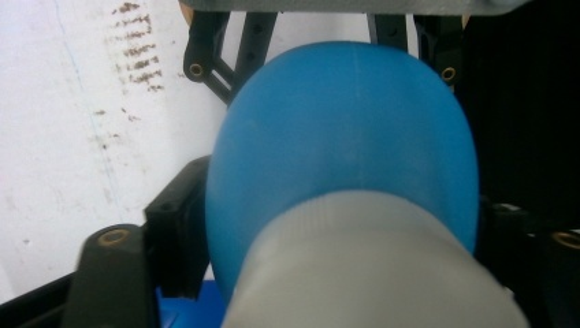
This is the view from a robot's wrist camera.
Operator: I want to know how far point 51,164 is from point 387,111. Answer in cm.
Robot: 33 centimeters.
Operator: Guess how far point 312,131 is from the lens. Answer in cm.
Robot: 8 centimeters.
Operator: Can you see whether point 510,85 or point 51,164 is farther from the camera?
Robot: Point 510,85.
Operator: How far do you reckon point 312,131 is from point 71,107 (cm)?
Robot: 28 centimeters.
Operator: Compute the depth of point 387,111 in camera coordinates. Answer in cm.
Robot: 8 centimeters.
Operator: the depth at point 26,248 (cm)?
Robot: 32 centimeters.
